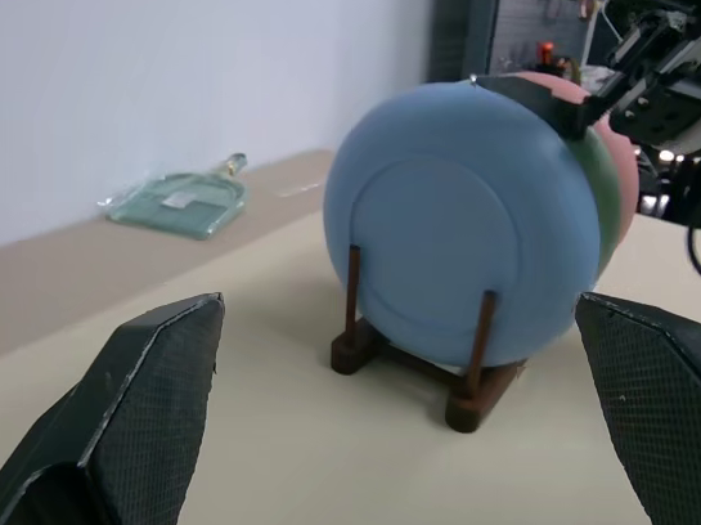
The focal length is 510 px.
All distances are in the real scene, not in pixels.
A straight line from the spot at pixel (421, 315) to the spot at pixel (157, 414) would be 28 centimeters long.
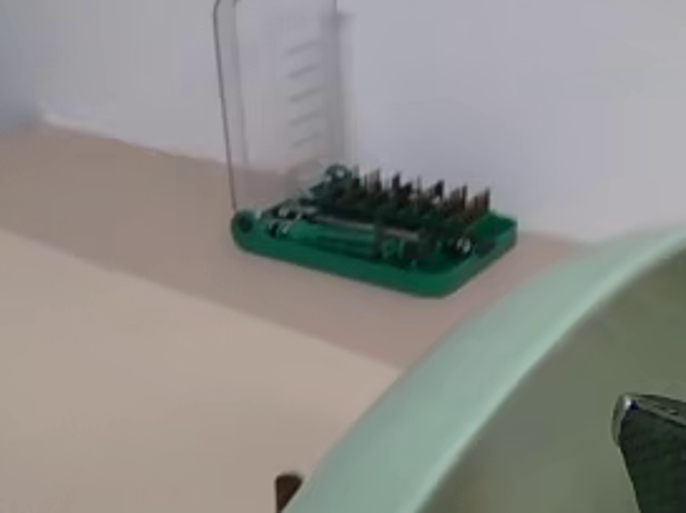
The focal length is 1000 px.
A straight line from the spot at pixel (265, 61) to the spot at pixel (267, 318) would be 19 centimeters long.
